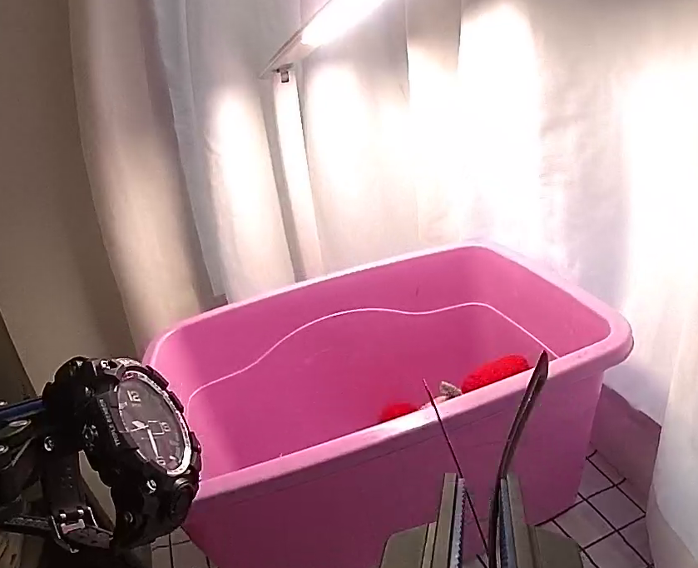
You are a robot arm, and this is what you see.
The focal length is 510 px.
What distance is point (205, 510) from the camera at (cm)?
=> Roughly 25.3 centimetres from the viewpoint.
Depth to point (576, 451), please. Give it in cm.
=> Roughly 35.4 centimetres.
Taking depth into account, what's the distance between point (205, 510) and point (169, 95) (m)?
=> About 0.514 metres apart.
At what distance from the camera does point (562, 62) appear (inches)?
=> 13.6 inches or so.
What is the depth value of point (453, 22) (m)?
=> The camera is 0.442 metres from point (453, 22).
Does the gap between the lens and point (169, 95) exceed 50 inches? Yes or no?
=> No.
